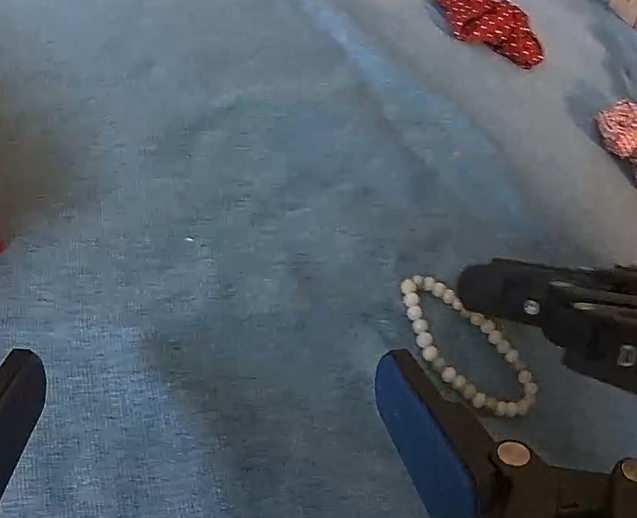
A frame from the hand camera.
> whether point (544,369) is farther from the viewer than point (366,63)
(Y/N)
N
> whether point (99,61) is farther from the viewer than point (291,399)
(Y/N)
Y
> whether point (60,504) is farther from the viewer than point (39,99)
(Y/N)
N
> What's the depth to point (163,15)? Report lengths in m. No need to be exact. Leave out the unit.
0.23
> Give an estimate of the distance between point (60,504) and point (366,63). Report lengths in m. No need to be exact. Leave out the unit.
0.26
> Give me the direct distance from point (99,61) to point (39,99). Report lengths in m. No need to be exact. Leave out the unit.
0.04
